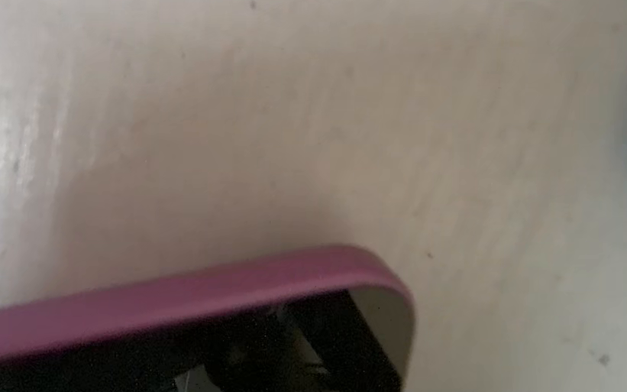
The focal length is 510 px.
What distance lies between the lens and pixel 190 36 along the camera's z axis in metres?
0.069

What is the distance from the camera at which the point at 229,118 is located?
7.6cm

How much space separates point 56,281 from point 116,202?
18mm

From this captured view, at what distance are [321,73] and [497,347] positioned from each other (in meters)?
0.060

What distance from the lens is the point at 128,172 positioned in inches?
2.98

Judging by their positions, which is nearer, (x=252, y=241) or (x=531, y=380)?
(x=252, y=241)

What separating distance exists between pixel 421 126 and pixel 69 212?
56 millimetres

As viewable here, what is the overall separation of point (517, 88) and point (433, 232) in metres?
0.024

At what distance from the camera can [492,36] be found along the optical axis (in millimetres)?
80

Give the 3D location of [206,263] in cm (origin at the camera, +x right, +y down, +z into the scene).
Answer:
(-1.8, 1.0, 8.6)

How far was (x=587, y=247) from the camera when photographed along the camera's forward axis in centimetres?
10.2

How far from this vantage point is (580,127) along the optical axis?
0.090 m

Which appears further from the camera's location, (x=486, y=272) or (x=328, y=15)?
(x=486, y=272)

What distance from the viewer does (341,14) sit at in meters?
0.073

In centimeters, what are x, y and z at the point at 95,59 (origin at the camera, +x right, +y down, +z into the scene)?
(-3.1, -1.8, 6.7)

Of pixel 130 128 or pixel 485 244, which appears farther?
pixel 485 244

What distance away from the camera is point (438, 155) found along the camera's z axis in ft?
0.285

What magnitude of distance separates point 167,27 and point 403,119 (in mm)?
38

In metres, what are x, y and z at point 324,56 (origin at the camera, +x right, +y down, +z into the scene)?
(0.001, -0.019, 0.075)

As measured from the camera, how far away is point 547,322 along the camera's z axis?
10.7 cm
